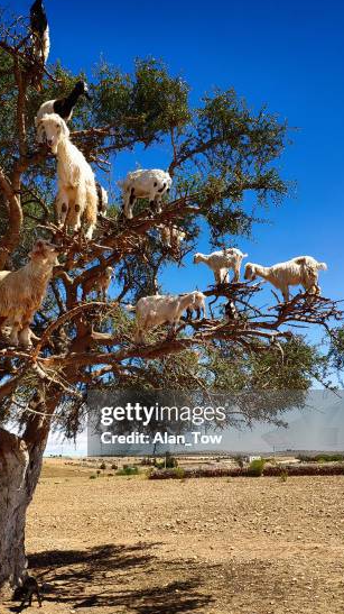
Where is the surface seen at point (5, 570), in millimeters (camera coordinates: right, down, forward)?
(-2677, 4223, 10115)

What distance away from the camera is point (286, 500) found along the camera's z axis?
17357mm

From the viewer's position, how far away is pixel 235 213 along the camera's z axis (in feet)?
38.9

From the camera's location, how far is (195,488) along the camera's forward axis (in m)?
21.7

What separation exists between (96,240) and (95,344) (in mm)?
2673

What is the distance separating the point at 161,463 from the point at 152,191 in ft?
119

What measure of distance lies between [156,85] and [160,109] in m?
0.48

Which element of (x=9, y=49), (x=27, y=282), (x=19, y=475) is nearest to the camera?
(x=27, y=282)

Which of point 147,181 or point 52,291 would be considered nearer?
point 147,181

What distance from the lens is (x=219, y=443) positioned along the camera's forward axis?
1402 centimetres

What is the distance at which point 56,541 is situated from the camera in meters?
16.0

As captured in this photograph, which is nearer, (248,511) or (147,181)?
(147,181)

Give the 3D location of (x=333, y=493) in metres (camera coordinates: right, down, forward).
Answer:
(4.61, 5.32, 17.97)

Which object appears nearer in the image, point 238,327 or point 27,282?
point 27,282

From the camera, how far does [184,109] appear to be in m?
12.1

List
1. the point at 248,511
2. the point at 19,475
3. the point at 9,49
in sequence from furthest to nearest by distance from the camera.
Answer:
the point at 248,511, the point at 19,475, the point at 9,49

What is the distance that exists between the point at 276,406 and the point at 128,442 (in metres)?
4.03

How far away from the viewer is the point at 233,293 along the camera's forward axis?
898 cm

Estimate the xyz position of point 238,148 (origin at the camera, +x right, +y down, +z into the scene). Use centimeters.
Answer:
(125, -298, 1189)

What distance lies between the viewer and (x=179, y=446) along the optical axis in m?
16.6

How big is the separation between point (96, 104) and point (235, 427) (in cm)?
729

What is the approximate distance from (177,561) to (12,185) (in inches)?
322

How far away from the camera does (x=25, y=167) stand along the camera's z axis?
8979mm
